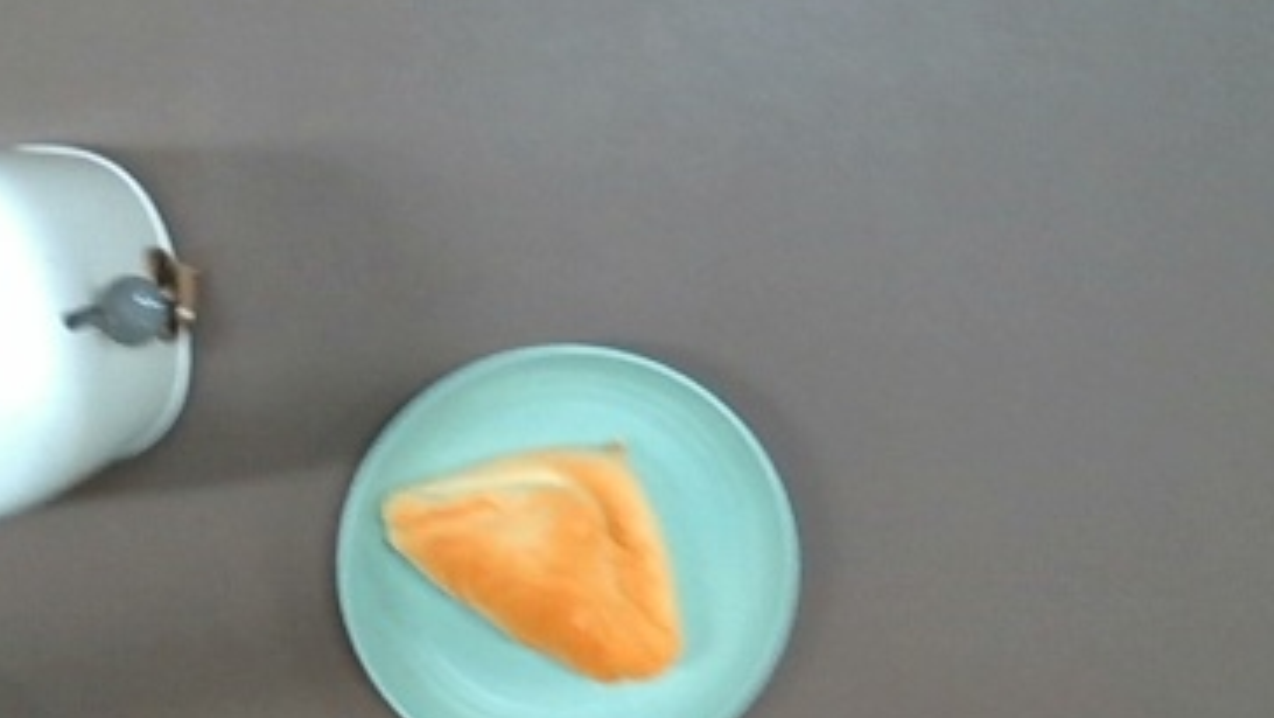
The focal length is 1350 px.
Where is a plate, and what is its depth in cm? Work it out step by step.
Pixel: (481, 695)
Edge pixels: (337, 565), (799, 565)
Span in pixels = 799 - 337 = 462 px
Real span ≈ 20.4 cm
Distance from the camera = focal length × real span / span in pixels = 1350 × 20.4 / 462 = 59.6 cm
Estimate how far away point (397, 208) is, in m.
0.58
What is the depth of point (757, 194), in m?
0.58
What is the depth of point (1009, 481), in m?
0.60
